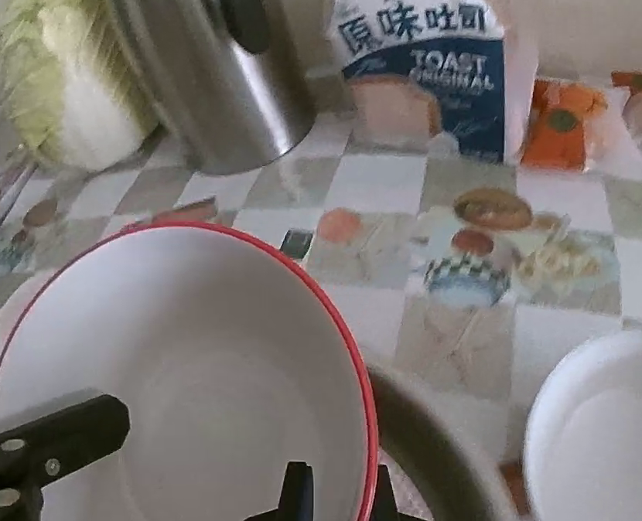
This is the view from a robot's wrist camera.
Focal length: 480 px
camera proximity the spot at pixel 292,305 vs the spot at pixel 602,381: the spot at pixel 292,305
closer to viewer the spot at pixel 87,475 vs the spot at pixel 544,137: the spot at pixel 87,475
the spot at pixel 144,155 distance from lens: 0.45 meters
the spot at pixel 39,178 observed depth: 0.49 meters
